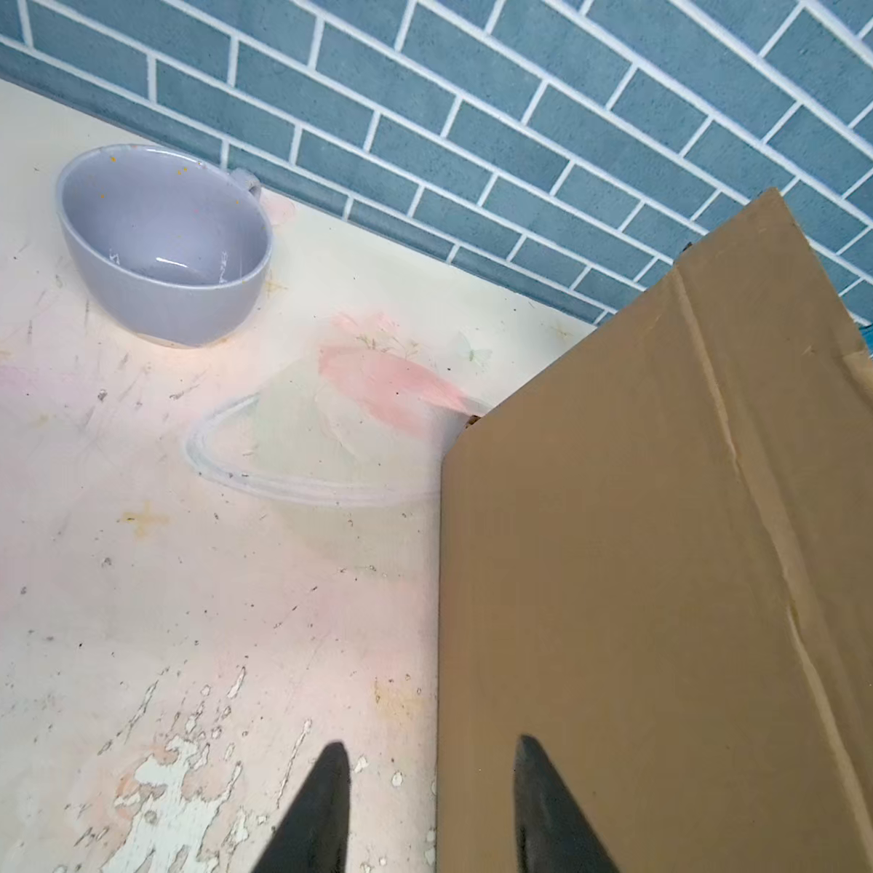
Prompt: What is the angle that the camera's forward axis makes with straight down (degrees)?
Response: 43

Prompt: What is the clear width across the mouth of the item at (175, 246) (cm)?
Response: 12

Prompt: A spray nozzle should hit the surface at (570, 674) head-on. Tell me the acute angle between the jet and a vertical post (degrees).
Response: 89

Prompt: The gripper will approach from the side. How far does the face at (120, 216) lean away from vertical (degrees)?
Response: 16

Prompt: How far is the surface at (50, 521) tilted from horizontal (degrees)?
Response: 0

